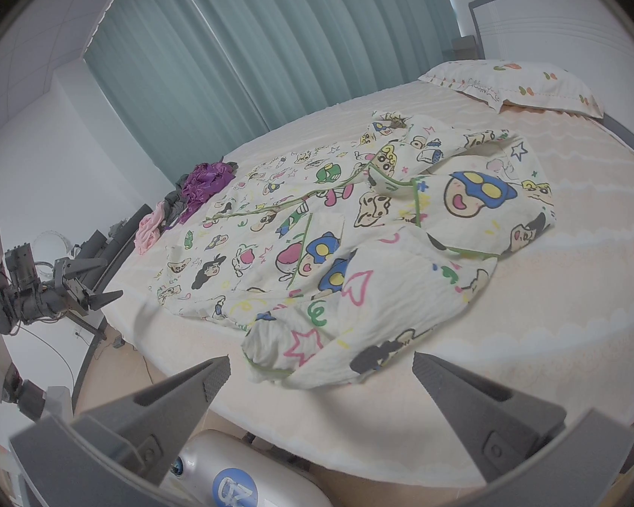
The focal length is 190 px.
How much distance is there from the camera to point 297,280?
175mm

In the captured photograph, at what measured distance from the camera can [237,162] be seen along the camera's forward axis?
0.856 meters

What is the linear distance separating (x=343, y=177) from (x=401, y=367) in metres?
0.257

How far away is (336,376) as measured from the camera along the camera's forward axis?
3.70 inches

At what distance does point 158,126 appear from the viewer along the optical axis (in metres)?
1.540

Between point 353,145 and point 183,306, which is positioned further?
point 353,145

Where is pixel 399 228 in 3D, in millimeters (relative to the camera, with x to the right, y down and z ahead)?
(53, -16, 119)

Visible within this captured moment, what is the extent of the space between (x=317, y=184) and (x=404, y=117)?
219 millimetres

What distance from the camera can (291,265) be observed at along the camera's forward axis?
0.630ft

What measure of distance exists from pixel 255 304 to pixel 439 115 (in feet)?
1.689

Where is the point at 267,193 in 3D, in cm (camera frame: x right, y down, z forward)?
(-9.7, -11.8, 36.7)

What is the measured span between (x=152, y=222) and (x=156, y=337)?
0.608 m

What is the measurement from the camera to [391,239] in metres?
0.113

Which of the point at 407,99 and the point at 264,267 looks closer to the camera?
the point at 264,267

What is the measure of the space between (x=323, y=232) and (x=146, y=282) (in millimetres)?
469

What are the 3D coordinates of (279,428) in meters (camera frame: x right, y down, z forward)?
(-0.026, 0.119, 0.102)

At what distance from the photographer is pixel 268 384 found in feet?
0.410

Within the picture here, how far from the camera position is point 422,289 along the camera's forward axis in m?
0.093

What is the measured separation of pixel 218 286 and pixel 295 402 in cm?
17.0

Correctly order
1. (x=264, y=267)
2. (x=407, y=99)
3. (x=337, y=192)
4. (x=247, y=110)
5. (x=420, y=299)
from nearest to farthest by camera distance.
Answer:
1. (x=420, y=299)
2. (x=264, y=267)
3. (x=337, y=192)
4. (x=407, y=99)
5. (x=247, y=110)

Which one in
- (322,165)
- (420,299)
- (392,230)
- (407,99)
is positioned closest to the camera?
(420,299)

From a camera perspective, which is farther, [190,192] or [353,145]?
[190,192]

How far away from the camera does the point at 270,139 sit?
92.9cm
